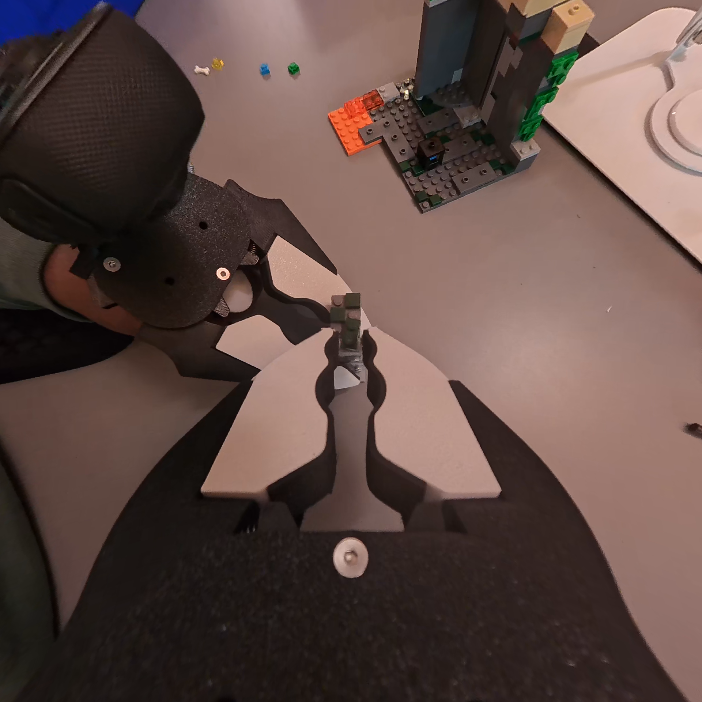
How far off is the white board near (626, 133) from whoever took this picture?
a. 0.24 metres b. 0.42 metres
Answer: a
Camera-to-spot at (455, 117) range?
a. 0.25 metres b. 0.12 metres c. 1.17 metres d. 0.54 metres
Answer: a
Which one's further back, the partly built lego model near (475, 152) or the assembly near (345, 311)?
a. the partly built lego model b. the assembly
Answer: a
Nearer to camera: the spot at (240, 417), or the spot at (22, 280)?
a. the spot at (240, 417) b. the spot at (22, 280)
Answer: a
